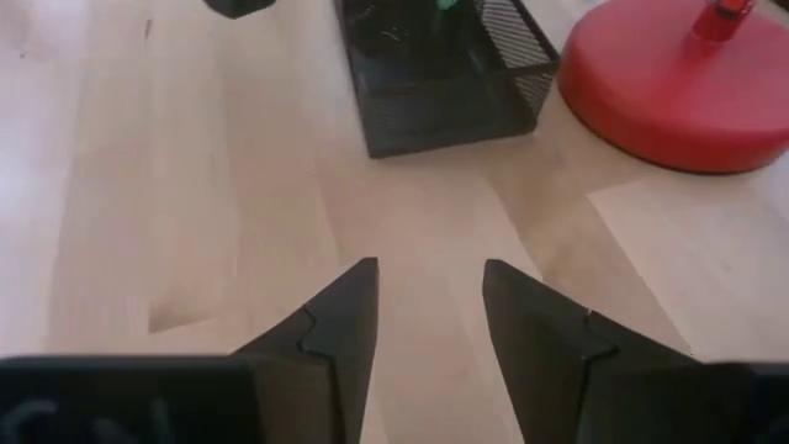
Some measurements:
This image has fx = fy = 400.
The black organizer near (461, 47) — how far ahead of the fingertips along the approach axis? Approx. 22.3 centimetres
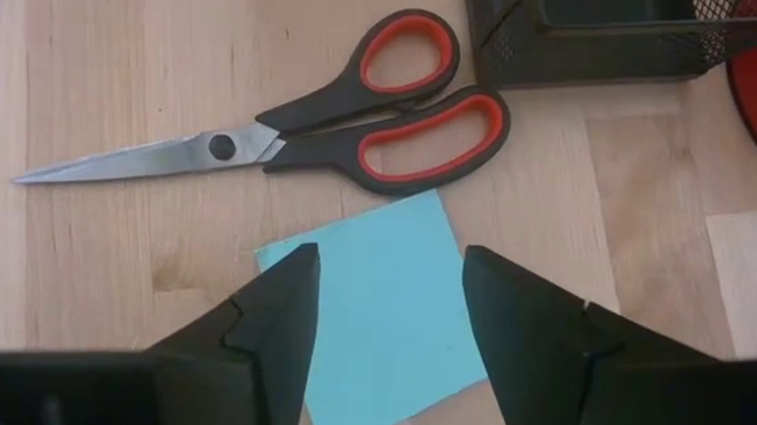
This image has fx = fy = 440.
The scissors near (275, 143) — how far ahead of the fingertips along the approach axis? Approx. 7.8 centimetres
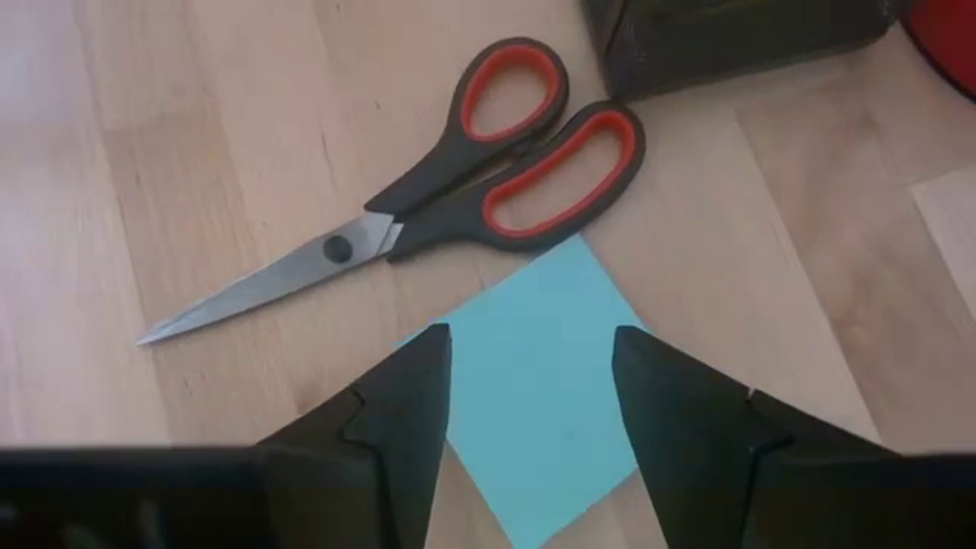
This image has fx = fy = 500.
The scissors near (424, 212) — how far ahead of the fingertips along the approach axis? Approx. 7.9 centimetres
